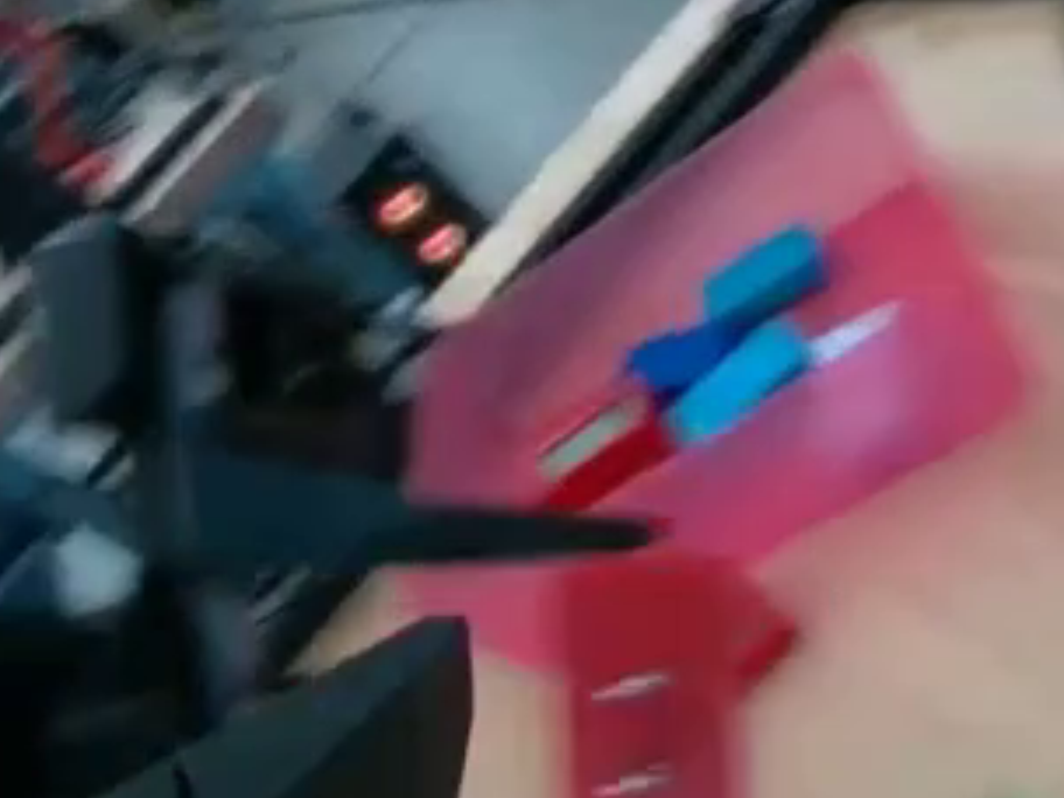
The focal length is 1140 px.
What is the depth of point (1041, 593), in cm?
34.7
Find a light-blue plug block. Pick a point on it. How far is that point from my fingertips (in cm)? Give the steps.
Where the fingertips would meet: at (812, 672), depth ≈ 10.9 cm
Light-blue plug block: at (778, 271), depth ≈ 51.6 cm
Ahead = object depth - fingertip depth = 51.6 - 10.9 = 40.7 cm
Right of the fingertips ≈ 2.4 cm
Down from the fingertips ≈ -11.2 cm
Total distance = √(ahead² + right² + down²) = √(40.7² + 2.4² + (-11.2)²) = 42.3 cm
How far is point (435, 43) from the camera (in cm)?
375.2
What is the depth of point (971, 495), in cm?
38.7
